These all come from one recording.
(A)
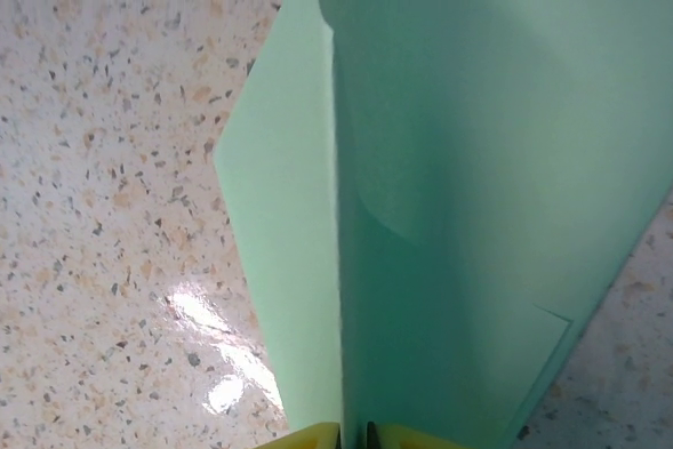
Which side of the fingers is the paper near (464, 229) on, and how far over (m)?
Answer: Right by 0.023 meters.
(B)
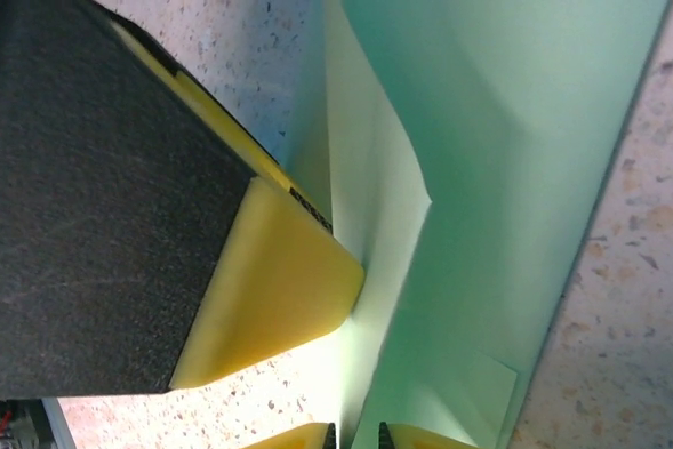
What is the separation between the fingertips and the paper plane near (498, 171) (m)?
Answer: Roughly 0.065 meters.
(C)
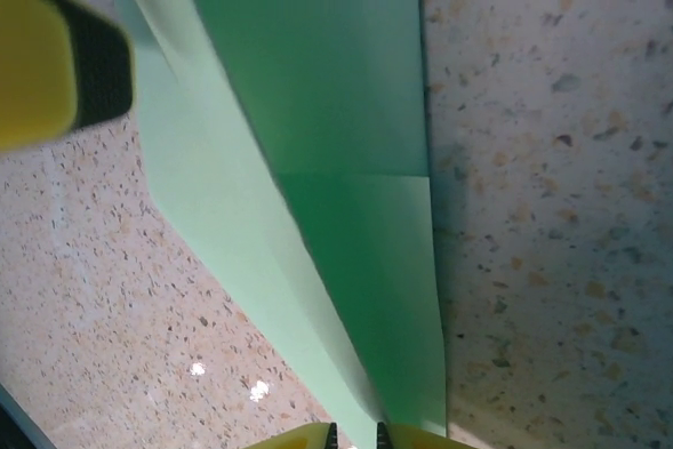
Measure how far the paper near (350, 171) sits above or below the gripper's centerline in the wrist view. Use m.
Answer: Up by 0.053 meters.
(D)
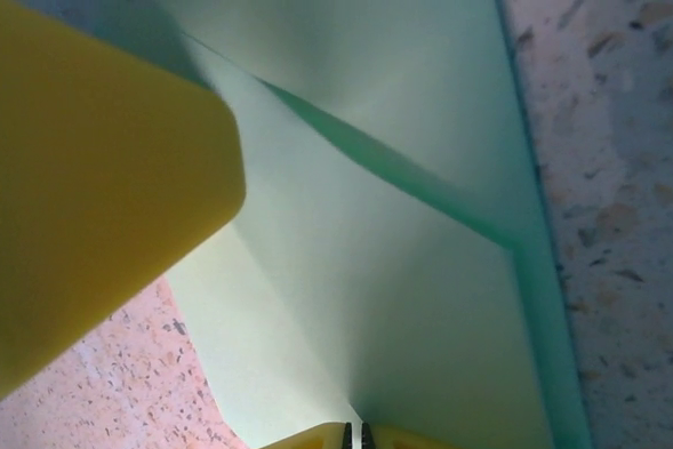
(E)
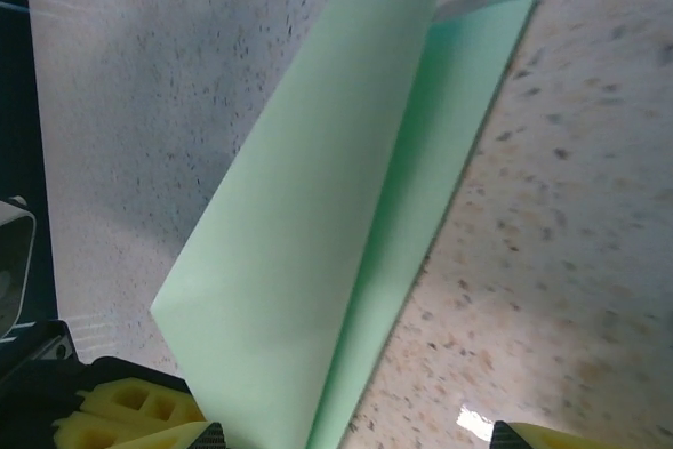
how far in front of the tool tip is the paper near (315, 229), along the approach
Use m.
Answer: Roughly 0.035 meters.
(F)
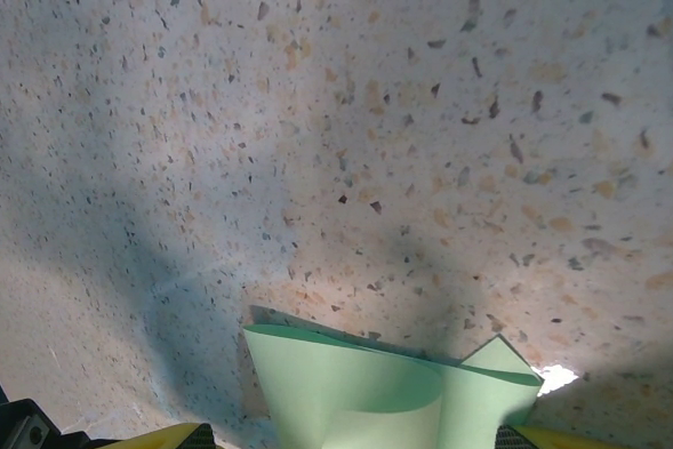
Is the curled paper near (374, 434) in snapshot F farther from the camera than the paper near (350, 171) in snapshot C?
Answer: Yes.
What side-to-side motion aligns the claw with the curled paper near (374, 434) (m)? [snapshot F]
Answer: Right by 0.004 meters.
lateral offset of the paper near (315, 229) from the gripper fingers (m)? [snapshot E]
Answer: Left by 0.010 meters.
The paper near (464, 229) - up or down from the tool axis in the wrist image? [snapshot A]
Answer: Up.
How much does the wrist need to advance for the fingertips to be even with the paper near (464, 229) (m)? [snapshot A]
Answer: Roughly 0.023 meters.
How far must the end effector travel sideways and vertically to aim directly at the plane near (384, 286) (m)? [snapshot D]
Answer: Right by 0.004 meters, then up by 0.036 meters.
